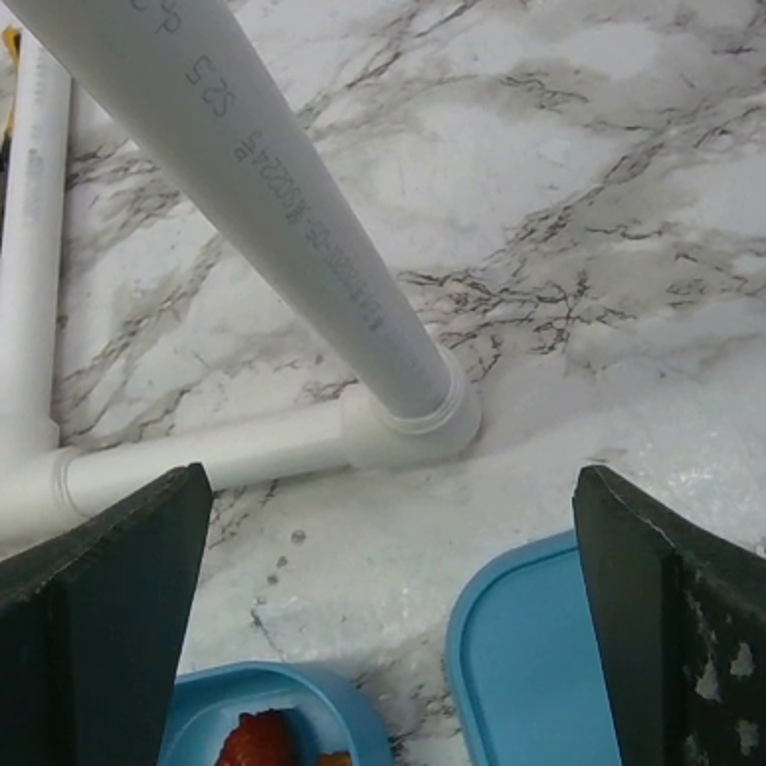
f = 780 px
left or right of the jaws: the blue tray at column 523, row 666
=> The answer is right.
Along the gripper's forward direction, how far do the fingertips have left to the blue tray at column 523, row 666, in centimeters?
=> Looks like 1.6 cm.
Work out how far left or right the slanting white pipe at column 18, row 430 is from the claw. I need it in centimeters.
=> Roughly 16.1 cm to the left.
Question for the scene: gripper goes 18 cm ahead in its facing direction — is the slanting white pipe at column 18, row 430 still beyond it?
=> no
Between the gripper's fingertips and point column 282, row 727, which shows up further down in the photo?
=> In the photo, point column 282, row 727 appears further down.
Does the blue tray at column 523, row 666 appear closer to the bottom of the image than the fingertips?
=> Yes.
